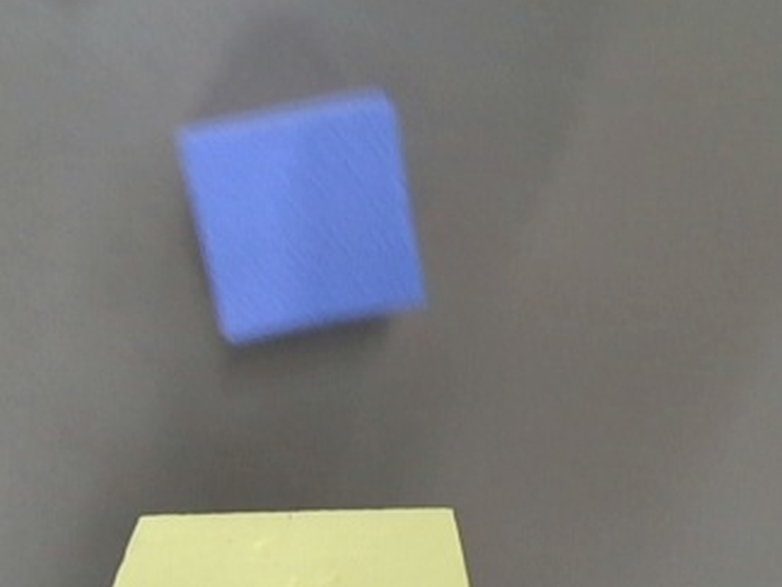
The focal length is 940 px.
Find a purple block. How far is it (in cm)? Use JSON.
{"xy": [295, 189], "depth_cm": 26.4}
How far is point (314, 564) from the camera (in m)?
0.152
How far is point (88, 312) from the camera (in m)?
0.322
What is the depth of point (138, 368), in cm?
32.9
